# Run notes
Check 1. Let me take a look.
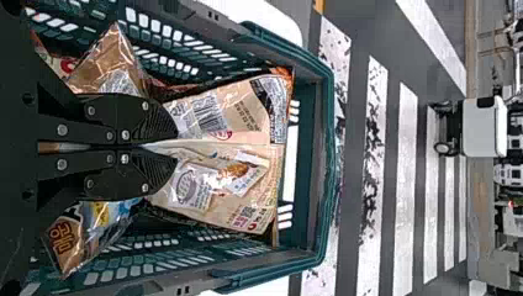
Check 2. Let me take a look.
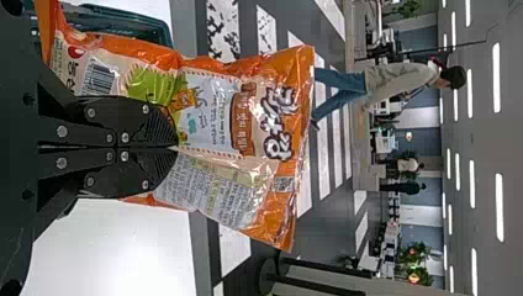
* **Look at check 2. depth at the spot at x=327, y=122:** 15 ft.
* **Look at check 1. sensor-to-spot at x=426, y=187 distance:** 11 ft.
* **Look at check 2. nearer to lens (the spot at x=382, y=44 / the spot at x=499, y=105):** The spot at x=499, y=105.
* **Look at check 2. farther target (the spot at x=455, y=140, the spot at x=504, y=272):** The spot at x=455, y=140.
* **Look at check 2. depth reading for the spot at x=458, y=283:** 29 ft.
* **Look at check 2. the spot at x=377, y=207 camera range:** 34 ft.
